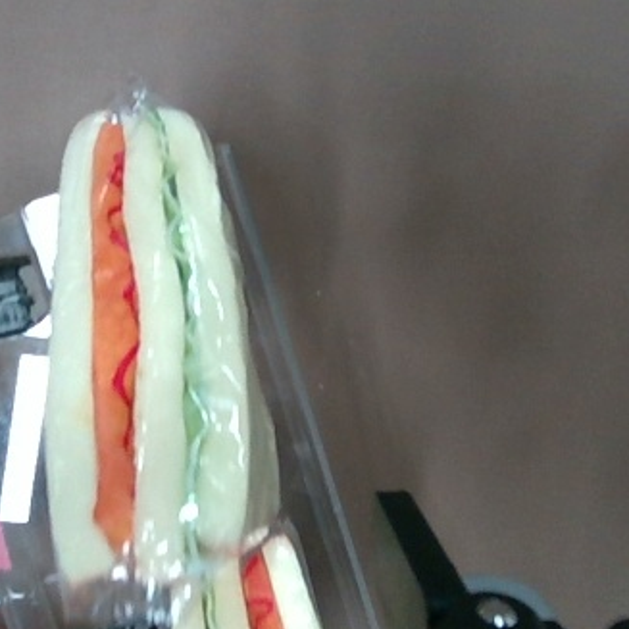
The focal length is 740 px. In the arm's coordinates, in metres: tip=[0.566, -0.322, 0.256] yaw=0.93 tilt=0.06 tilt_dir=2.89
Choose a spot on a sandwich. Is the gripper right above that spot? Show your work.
Sandwich: at (150, 379)
Going straight down, the gripper lands at: (182, 408)
Gap right in the image ≈ -0.009 m
Gap up in the image ≈ 0.009 m
Image right, in the arm's axes = (cos(yaw), sin(yaw)) = (cos(0.93), sin(0.93)) = (0.598, 0.802)
Image up, in the arm's axes = (-sin(yaw), cos(yaw)) = (-0.802, 0.598)
Move = gap right × image right + gap up × image up = -0.009 × (0.598, 0.802) + 0.009 × (-0.802, 0.598) = (-0.013, -0.002) m
Goal = tip + move = (0.566, -0.322) + (-0.013, -0.002) = (0.553, -0.324) m
Distance to move = √((-0.013)² + (-0.002)²) = 0.013 m
Lined up (within 0.02 m)? 0.013 < 0.02, so yes
